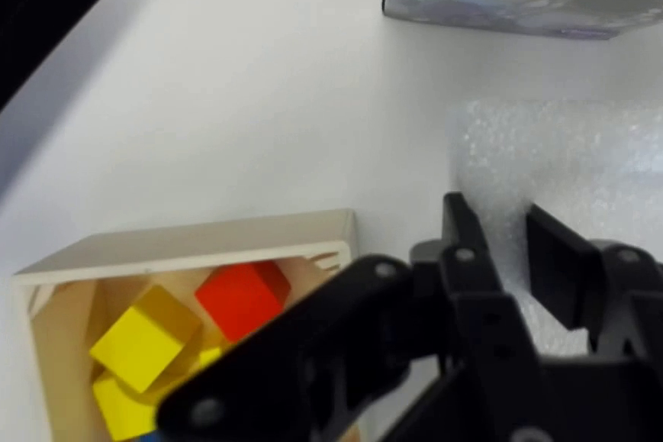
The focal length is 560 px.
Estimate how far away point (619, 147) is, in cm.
16.6
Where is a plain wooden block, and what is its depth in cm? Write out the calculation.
Position in the image: (158, 324)
Edges: (122, 315), (172, 361)
Apparent span = √((172 − 122)² + (361 − 315)²) = 68 px
Physical span ≈ 2.9 cm
Depth = focal length × physical span / apparent span = 560 × 2.9 / 68 = 23.9 cm
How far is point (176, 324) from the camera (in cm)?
25.5
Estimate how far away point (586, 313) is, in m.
0.11
